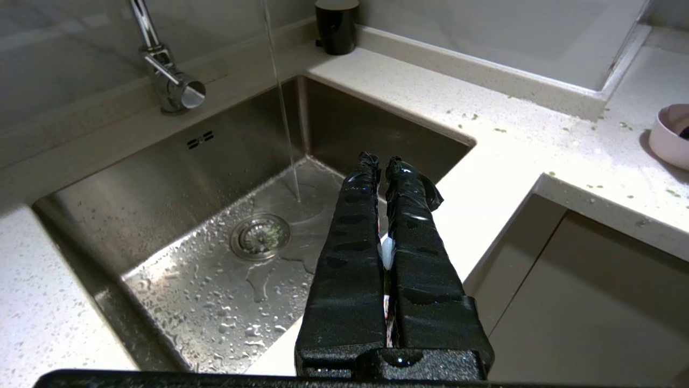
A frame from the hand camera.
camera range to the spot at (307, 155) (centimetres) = 84.5
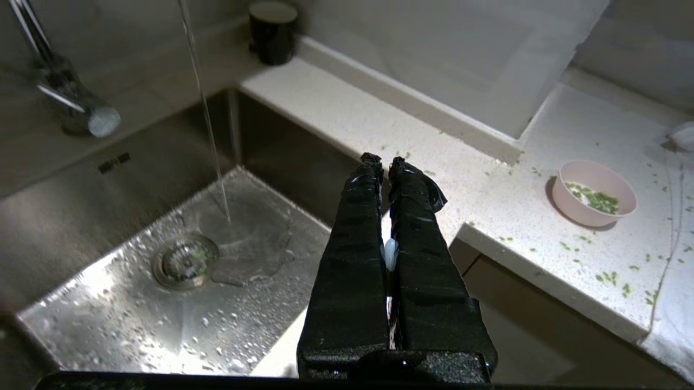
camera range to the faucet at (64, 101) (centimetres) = 41.7
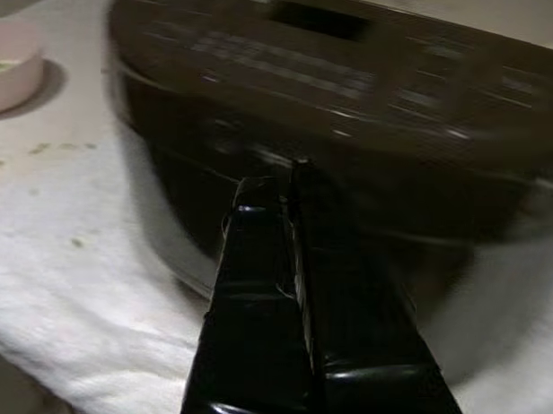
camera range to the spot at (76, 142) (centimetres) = 50.4
